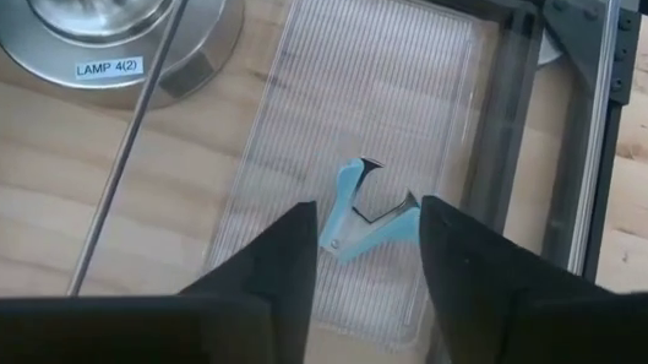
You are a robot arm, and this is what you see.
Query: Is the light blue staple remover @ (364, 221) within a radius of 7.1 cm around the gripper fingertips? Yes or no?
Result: no
